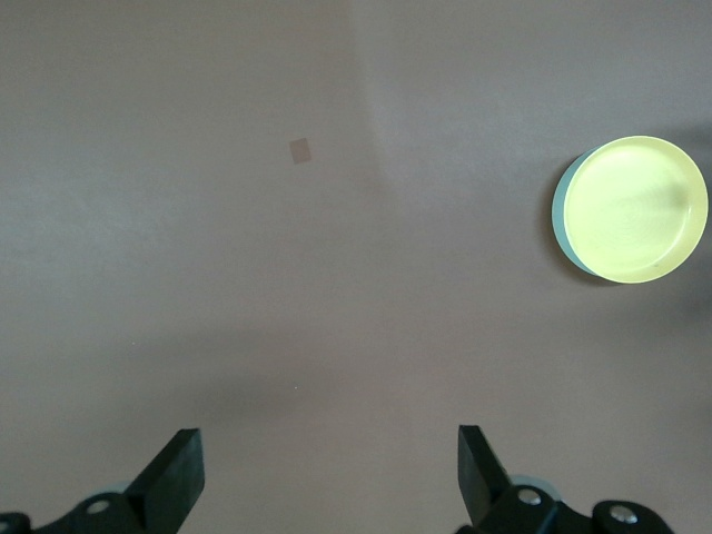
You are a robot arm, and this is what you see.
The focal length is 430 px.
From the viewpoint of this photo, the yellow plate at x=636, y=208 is 56.3 cm away.
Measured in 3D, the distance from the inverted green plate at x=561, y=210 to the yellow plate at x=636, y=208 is 10.8 cm.
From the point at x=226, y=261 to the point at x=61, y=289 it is 22.5 cm.
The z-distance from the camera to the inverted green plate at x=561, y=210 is 55.0 cm.
